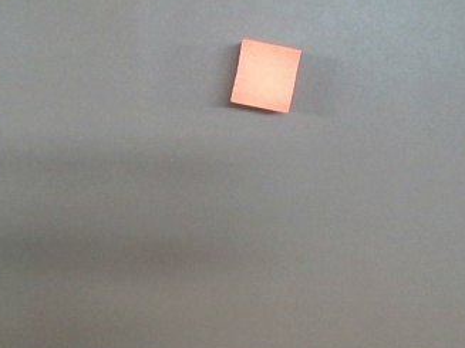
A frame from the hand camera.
The breadth of the orange block is about 6.1 cm.
In this image, the depth of the orange block is roughly 56.2 cm.
